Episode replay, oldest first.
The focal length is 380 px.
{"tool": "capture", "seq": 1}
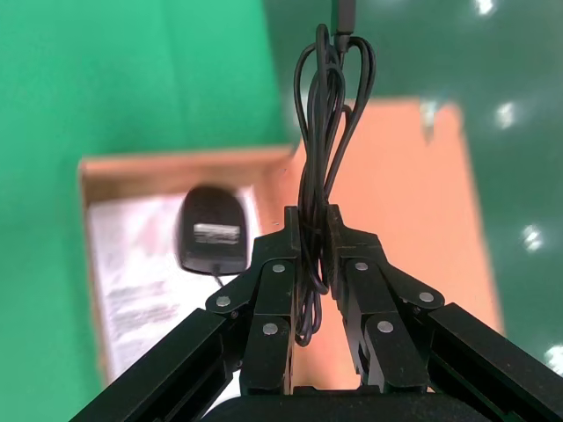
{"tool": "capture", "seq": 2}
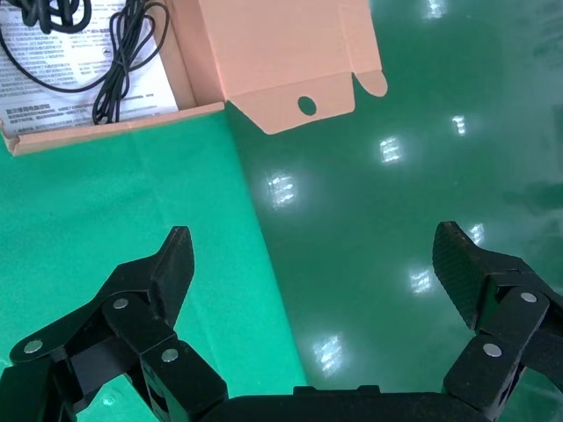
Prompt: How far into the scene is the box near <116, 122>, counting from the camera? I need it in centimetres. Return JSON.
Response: {"estimate_cm": 32.8}

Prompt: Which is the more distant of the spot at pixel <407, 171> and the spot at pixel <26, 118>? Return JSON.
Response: {"estimate": "spot at pixel <407, 171>"}

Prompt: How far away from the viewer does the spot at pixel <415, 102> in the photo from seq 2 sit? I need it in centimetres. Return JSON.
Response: {"estimate_cm": 65.1}

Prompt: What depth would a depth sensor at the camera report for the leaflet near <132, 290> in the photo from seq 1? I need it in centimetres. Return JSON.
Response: {"estimate_cm": 31.6}

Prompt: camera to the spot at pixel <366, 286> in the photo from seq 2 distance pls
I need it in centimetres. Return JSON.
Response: {"estimate_cm": 57.1}

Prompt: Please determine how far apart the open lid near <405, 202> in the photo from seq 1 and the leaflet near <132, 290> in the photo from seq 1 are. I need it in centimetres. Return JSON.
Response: {"estimate_cm": 27.4}

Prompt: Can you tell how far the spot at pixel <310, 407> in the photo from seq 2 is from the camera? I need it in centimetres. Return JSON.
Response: {"estimate_cm": 6.7}

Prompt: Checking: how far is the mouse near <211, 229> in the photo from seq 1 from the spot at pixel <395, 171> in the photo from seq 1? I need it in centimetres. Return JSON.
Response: {"estimate_cm": 19.9}

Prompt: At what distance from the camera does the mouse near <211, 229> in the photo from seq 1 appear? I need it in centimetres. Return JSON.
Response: {"estimate_cm": 31.7}

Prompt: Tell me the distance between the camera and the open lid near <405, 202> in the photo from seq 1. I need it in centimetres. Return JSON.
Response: {"estimate_cm": 39.5}

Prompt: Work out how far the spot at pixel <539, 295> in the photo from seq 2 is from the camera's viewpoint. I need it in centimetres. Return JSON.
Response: {"estimate_cm": 9.7}

